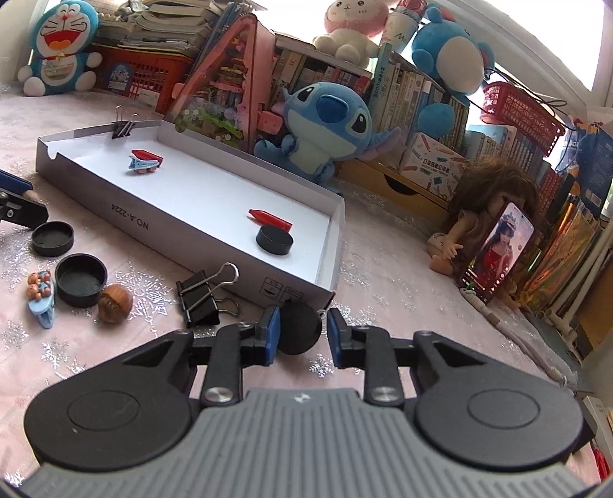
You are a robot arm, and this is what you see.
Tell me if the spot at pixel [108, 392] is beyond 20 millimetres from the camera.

Yes

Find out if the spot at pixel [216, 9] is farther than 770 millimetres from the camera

No

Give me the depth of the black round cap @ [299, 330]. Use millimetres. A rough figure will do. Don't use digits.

One hundred forty-four millimetres

